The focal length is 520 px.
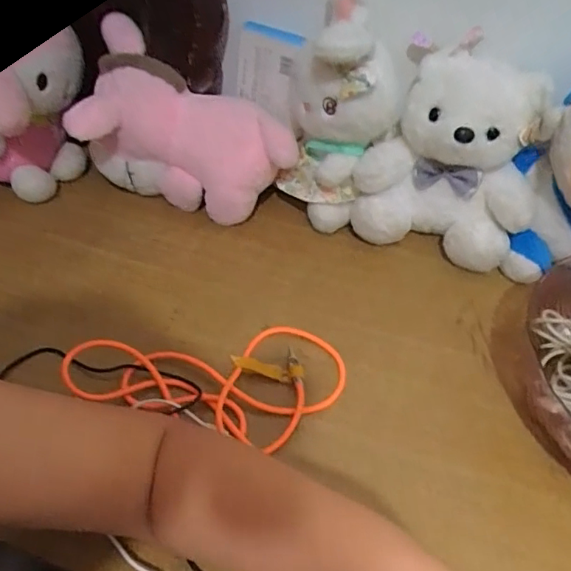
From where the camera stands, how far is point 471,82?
1.563 feet

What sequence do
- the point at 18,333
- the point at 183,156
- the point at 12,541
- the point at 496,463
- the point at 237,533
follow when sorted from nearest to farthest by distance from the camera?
the point at 237,533
the point at 12,541
the point at 496,463
the point at 18,333
the point at 183,156

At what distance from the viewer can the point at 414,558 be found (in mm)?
232

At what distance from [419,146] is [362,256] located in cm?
14.0

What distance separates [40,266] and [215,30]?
33.0cm

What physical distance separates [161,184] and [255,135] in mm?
131

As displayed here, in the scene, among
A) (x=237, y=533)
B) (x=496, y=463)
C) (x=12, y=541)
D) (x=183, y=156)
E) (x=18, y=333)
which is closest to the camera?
(x=237, y=533)

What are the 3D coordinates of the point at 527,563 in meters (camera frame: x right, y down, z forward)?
(0.180, 0.208, 0.387)

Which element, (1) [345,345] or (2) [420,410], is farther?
(1) [345,345]

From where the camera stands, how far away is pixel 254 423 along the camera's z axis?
46.2cm

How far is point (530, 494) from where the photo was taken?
0.42 meters

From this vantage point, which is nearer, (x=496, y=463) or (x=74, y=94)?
(x=496, y=463)

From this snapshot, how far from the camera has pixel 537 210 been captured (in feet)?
1.72

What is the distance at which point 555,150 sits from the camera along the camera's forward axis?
48.4 centimetres

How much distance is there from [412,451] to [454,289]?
7.73 inches

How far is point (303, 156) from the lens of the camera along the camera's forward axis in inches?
22.78

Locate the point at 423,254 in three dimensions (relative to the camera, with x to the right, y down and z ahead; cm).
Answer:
(16.0, -3.6, 60.3)

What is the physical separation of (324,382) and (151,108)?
34.1 centimetres

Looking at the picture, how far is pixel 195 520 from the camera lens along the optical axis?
311 mm

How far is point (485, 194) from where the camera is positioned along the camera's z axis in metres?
0.55

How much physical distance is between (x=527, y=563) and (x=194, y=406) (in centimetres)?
28.8

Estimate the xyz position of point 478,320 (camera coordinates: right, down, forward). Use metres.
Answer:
(0.199, 0.036, 0.535)

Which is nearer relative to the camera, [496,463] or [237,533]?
[237,533]
